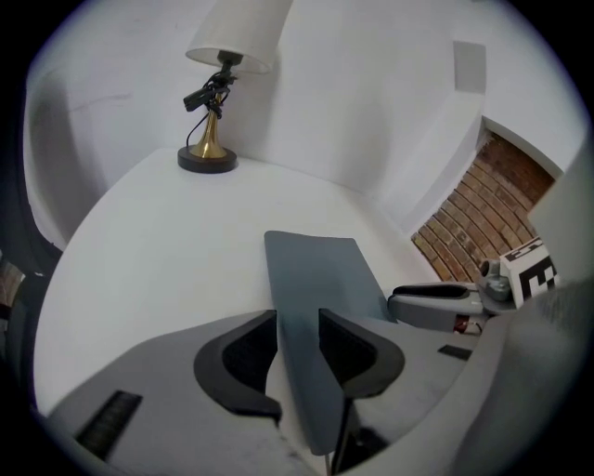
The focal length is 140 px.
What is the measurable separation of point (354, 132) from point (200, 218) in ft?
1.64

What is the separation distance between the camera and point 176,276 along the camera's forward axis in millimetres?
103

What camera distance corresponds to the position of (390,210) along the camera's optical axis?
0.62m

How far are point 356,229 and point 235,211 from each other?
0.26 metres

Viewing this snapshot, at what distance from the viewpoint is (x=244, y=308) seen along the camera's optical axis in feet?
0.37

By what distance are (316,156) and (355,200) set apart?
0.668 ft

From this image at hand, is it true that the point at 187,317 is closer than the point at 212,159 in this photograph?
Yes

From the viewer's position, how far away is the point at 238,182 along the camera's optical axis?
0.829 feet

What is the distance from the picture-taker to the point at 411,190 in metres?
0.53

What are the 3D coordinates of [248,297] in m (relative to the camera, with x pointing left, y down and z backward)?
(0.047, 0.055, -0.120)

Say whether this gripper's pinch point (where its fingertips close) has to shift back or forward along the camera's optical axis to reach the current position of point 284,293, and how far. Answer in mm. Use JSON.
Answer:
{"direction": "forward", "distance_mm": 21}

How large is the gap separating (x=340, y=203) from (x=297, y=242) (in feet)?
0.85

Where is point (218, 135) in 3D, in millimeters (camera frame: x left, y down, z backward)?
(212, -272, -292)

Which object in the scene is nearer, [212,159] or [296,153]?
[212,159]

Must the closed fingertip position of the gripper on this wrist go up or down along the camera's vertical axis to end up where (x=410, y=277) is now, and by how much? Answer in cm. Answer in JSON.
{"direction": "down", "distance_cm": 3.8}

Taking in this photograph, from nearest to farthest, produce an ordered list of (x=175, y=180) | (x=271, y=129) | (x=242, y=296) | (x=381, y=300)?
(x=242, y=296) < (x=381, y=300) < (x=175, y=180) < (x=271, y=129)

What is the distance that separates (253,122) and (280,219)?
0.984 ft

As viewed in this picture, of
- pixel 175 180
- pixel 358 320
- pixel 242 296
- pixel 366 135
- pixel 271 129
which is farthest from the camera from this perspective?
pixel 366 135

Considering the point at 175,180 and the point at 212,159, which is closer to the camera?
the point at 175,180

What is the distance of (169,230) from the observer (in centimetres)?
12.8

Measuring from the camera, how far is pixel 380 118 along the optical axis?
13.80 inches

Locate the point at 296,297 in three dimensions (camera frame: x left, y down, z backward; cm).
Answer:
(0.2, 5.9, -12.9)

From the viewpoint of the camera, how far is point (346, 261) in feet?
0.60

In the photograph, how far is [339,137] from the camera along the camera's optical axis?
15.09 inches

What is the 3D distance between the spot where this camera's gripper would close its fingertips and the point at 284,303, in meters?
0.03

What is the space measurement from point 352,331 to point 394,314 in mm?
109

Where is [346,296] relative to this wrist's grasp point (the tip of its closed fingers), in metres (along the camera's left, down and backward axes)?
(-0.045, 0.012, -0.034)
